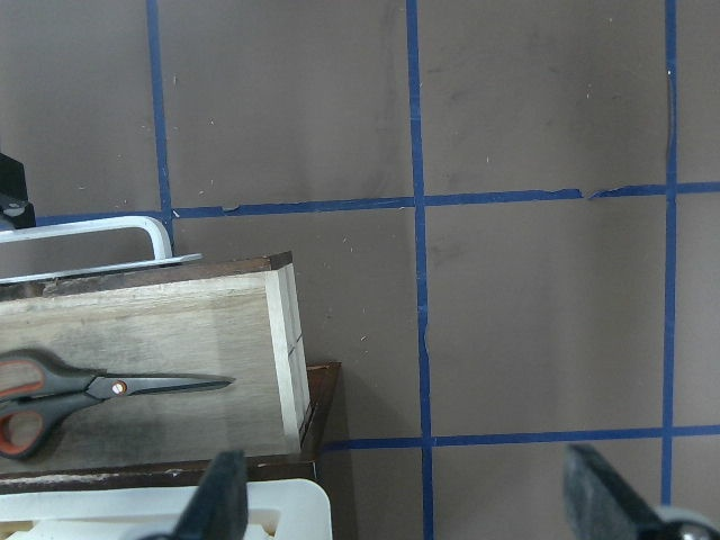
the handle near (28, 421) distance (gripper tips) - 13.2 inches.
the scissors offset left or right - Left 9.5 inches.
